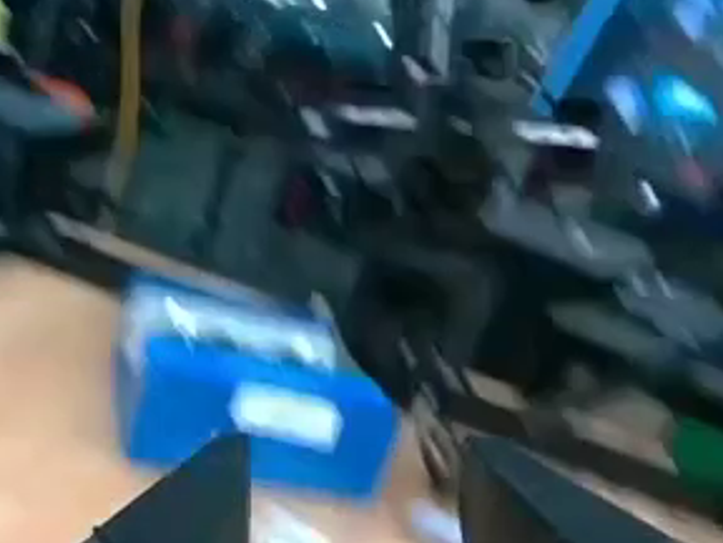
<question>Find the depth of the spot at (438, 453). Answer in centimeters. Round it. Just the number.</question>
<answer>64</answer>
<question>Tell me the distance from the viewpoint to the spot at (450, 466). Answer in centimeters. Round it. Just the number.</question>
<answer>63</answer>
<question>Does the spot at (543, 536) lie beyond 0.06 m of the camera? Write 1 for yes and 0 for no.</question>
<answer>1</answer>
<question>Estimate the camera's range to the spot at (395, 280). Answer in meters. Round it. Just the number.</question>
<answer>0.75</answer>
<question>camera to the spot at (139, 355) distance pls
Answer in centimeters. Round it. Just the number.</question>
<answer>51</answer>
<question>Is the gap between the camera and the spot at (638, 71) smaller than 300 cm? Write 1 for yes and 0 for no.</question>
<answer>1</answer>
